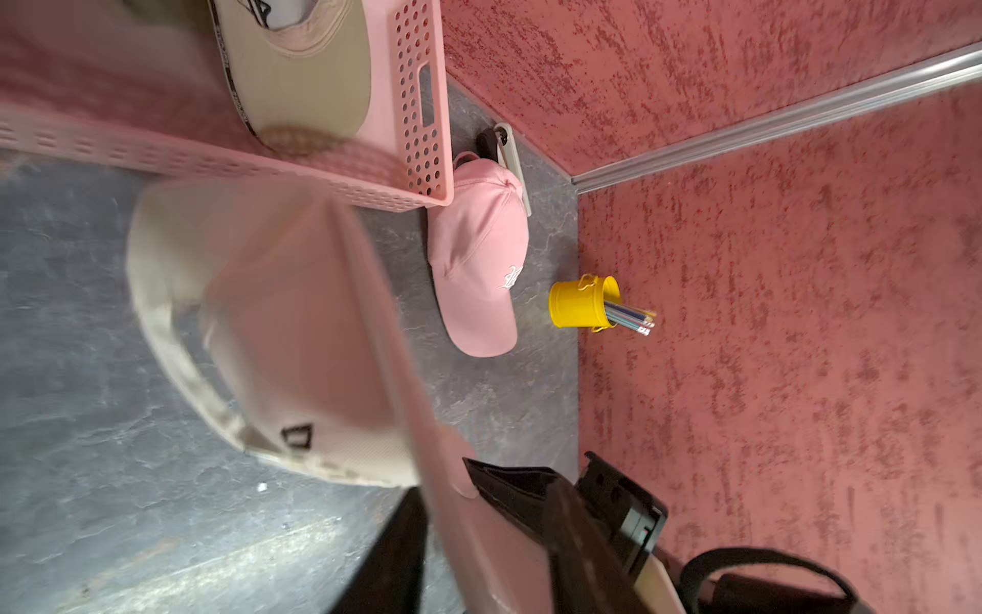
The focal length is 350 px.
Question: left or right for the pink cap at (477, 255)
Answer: Left.

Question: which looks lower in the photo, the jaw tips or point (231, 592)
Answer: Point (231, 592).

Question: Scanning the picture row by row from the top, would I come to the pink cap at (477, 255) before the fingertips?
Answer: Yes.

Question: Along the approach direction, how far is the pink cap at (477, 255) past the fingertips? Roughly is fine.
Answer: 14 inches.

